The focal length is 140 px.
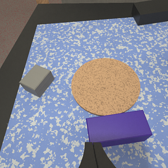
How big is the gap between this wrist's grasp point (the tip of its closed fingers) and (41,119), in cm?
8.7

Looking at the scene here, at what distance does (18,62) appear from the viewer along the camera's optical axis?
25.3 cm

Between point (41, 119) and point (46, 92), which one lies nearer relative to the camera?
point (41, 119)

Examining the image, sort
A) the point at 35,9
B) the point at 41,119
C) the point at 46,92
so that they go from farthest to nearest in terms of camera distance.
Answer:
the point at 35,9
the point at 46,92
the point at 41,119

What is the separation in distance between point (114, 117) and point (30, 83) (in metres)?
0.119

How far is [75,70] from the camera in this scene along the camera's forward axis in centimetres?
23.0

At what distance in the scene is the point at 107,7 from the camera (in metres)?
0.325

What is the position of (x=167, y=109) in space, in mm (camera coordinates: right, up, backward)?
(106, -32, -182)

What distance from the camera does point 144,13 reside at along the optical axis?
259mm

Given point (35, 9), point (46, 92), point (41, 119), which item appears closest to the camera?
point (41, 119)

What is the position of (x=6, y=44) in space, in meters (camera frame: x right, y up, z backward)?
(-0.934, 0.472, -1.709)

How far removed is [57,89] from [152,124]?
13.4cm

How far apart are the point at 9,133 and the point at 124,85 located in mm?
164

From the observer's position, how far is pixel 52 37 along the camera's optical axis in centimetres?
28.0

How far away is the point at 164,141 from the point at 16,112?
18.8 centimetres

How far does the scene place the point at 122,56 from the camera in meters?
0.237

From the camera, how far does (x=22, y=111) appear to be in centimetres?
19.8

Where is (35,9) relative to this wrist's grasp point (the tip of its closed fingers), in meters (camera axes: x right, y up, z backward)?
(-0.125, 0.236, -0.217)

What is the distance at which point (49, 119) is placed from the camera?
7.38 inches

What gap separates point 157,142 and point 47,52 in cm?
21.5

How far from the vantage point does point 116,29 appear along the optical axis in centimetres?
27.7

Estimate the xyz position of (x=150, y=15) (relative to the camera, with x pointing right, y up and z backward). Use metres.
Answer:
(0.120, 0.124, -0.262)

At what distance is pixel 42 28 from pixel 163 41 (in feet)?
0.763
